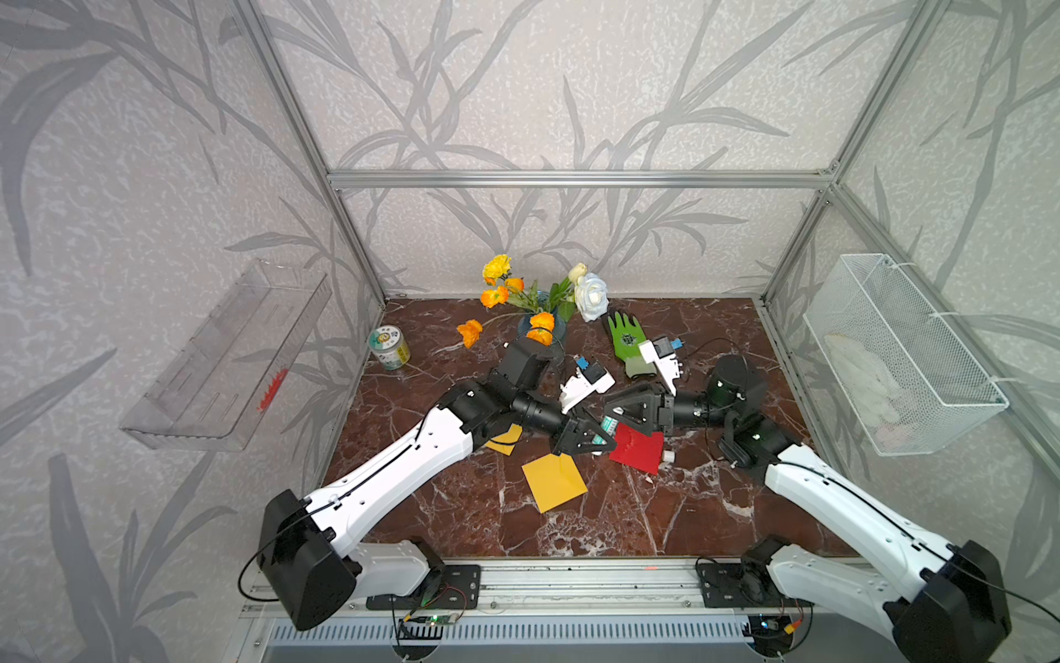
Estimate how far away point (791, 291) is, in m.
1.177
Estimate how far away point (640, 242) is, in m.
1.136
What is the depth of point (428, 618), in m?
0.719
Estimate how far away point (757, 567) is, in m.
0.657
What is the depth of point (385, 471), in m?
0.453
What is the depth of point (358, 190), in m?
1.002
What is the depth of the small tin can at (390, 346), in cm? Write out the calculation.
Edge pixels: (376, 327), (403, 365)
Physical size ≈ 11.9 cm
Size in pixels = sqrt((403 - 376)^2 + (365 - 327)^2) = 47 px
Focal length ≈ 410 px
Depth = focal length * physical size / size in pixels = 410 * 11.9 / 47 = 103.8 cm
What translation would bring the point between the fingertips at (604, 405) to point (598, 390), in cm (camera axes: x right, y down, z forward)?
-1.3, -2.9, -3.7
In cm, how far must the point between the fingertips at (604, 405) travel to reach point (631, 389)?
5.6
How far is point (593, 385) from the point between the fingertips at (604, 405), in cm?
6.1
